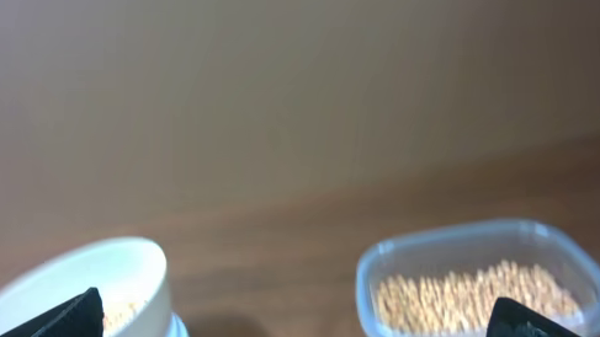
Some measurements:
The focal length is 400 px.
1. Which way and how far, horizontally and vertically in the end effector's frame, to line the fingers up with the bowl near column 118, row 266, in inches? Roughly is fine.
Go 7 in left and 7 in down.
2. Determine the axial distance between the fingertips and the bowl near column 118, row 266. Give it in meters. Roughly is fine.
Approximately 0.25 m.
